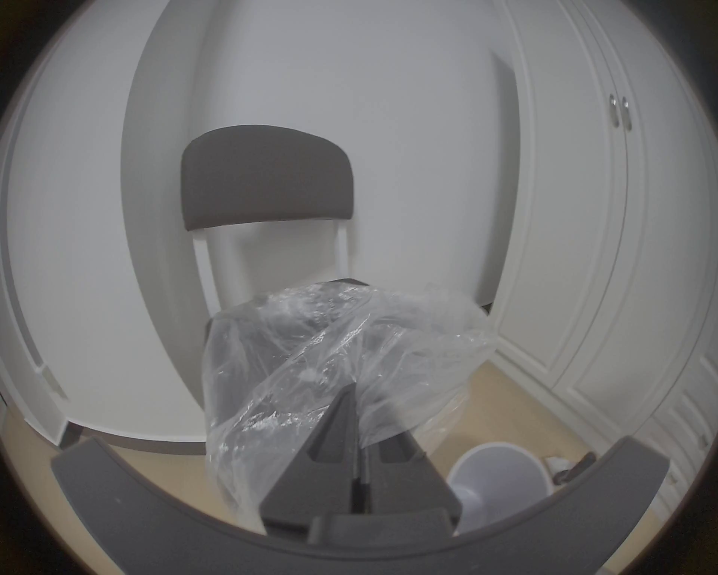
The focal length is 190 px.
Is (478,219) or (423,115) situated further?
(478,219)

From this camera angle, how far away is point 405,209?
2.139ft

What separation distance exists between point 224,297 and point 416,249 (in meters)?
0.698

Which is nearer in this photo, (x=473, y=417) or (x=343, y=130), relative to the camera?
(x=343, y=130)

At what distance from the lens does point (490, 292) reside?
1.068 m

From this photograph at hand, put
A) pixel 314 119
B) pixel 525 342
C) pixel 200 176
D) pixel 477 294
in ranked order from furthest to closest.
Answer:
pixel 477 294
pixel 525 342
pixel 314 119
pixel 200 176

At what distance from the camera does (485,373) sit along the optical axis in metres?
0.724

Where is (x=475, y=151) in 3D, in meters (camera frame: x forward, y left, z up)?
(0.653, -0.506, 0.594)

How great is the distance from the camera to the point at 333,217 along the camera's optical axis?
456mm

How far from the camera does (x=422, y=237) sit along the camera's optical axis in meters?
0.725

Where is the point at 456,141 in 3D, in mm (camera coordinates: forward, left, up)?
(605, -387, 584)

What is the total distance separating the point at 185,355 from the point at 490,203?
126.0cm

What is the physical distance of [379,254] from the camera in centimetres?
68.7

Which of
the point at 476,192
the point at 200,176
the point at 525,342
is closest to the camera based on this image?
the point at 200,176

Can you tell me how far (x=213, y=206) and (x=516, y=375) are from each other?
3.765 feet

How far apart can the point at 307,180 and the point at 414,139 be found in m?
0.449

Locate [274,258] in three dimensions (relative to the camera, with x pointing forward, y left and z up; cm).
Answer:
(54.7, 25.4, 8.8)

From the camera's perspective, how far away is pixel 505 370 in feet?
2.318

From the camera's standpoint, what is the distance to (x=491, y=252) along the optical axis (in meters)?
0.928

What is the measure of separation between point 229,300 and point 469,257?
3.389 ft

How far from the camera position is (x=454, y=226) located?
0.766 meters

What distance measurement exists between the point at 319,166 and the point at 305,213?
4.53 inches

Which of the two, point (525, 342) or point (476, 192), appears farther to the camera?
point (476, 192)
